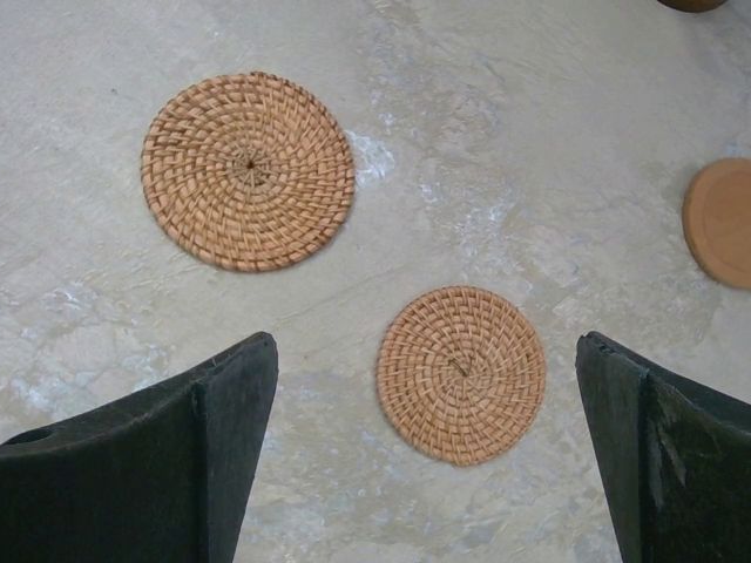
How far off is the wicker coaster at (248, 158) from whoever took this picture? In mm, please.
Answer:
~268 mm
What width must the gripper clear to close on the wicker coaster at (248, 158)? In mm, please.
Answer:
~106 mm
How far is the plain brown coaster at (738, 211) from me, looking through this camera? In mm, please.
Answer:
~341 mm
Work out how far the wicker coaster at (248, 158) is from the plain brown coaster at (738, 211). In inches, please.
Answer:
~12.3 in
